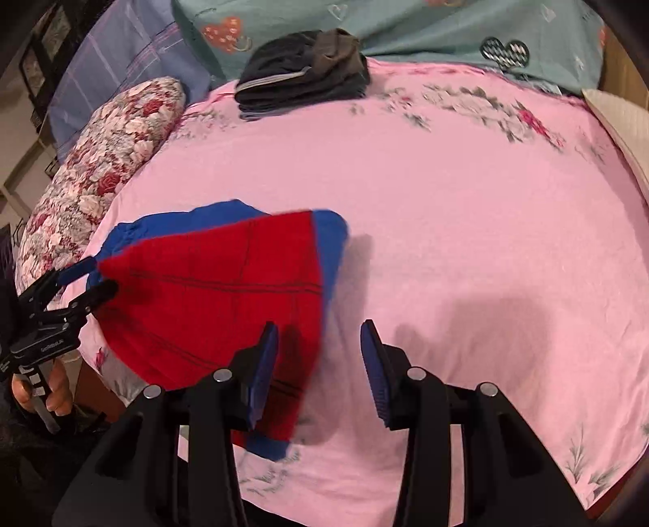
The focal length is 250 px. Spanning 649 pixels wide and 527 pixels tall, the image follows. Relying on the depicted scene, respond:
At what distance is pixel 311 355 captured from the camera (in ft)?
0.449

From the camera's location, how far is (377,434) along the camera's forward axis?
0.127m

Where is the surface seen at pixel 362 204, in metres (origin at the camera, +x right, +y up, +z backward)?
(0.042, 0.061, -0.248)

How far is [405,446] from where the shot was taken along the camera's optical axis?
0.118m

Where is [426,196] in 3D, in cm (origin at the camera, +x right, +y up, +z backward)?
(10.8, 7.0, -23.4)

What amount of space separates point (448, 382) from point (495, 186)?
0.217 meters

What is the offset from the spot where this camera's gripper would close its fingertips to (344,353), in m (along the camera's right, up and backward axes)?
(0.015, -0.026, -0.037)

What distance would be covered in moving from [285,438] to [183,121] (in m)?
0.836

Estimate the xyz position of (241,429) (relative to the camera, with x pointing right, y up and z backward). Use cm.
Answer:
(-2.5, -5.2, -6.3)

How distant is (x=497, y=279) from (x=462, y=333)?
0.194ft

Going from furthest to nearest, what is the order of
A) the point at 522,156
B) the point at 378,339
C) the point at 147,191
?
the point at 147,191 > the point at 522,156 > the point at 378,339

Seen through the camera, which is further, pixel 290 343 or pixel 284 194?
pixel 284 194

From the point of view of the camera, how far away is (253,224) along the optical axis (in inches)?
6.93

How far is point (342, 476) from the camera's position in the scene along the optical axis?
0.362ft

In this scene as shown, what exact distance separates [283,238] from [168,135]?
0.726 metres

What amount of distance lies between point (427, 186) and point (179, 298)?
10.23 inches

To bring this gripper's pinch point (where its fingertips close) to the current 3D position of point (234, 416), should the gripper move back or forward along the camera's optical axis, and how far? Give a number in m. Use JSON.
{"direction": "back", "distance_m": 0.066}

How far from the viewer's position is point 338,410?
14.1 cm

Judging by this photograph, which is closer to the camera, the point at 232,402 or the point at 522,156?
the point at 232,402

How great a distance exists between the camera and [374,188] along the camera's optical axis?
257 millimetres

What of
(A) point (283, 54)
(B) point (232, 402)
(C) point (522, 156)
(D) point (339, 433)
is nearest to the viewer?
(B) point (232, 402)

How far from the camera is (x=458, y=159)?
25.4cm

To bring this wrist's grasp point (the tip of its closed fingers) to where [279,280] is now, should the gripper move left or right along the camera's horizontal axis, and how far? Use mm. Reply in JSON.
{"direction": "left", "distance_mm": 28}

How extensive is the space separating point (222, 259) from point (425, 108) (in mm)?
385

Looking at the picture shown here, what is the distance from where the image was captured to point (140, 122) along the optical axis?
489mm

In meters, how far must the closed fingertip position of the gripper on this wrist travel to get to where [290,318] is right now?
0.027
